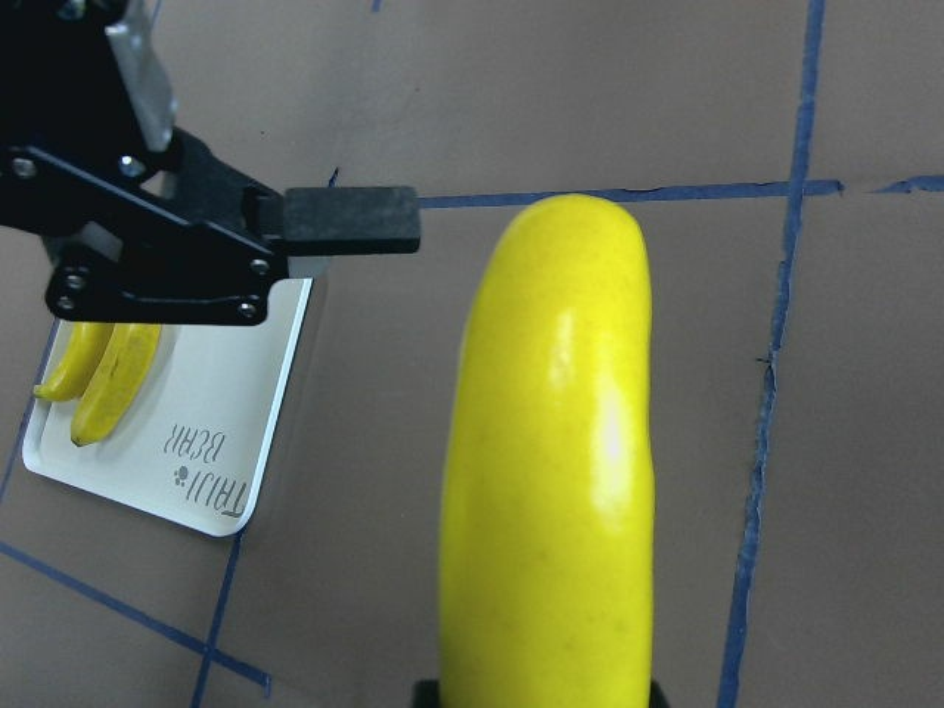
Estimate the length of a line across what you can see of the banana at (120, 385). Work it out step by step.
Actual span ≈ 4.5 cm
Opposite edges: (95, 374), (136, 393)
Apparent span = √((136 − 95)² + (393 − 374)²) = 45 px
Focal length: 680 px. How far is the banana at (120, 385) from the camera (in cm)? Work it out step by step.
Depth = focal length × actual span ÷ apparent span = 680 × 4.5 ÷ 45 = 68.0 cm
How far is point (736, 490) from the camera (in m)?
0.394
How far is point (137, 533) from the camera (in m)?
0.649
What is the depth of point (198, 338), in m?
0.677
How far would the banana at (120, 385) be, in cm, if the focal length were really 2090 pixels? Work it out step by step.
Depth = focal length × actual span ÷ apparent span = 2090 × 4.5 ÷ 45 = 209.0 cm
